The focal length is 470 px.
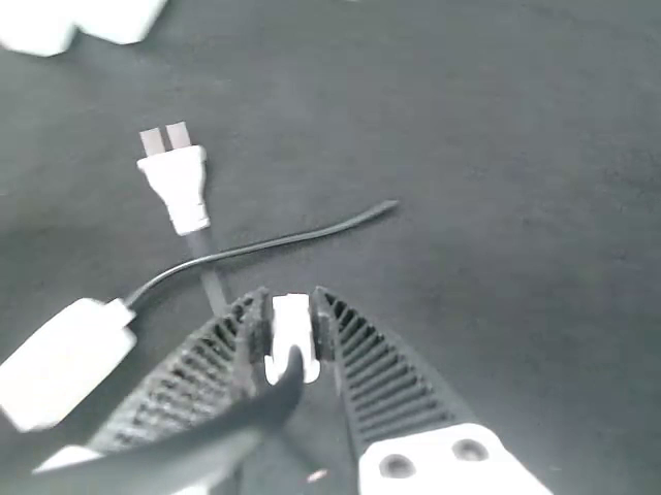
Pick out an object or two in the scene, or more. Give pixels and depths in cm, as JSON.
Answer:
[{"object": "small white plug", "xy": [289, 333], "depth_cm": 12.3}, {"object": "loose plug", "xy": [176, 183], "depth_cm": 21.6}]

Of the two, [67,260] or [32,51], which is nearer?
[67,260]

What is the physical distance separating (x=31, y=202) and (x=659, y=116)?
294 millimetres

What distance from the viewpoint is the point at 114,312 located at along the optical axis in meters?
0.20

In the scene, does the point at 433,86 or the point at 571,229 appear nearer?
the point at 571,229

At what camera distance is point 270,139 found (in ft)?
0.74

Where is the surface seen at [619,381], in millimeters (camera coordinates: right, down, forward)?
(117, 56, 186)

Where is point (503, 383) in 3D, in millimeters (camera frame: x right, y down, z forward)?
(72, 57, 190)

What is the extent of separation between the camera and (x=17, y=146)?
0.23m

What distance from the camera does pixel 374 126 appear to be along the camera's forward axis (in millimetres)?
222

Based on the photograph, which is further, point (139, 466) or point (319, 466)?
point (319, 466)

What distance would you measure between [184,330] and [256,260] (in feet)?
0.14

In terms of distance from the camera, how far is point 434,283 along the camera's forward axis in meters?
0.20

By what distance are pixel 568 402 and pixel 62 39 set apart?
29.1cm

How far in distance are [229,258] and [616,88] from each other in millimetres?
194

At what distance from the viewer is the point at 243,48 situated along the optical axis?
238 mm

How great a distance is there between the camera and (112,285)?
213 millimetres

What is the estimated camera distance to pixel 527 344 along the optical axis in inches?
7.58
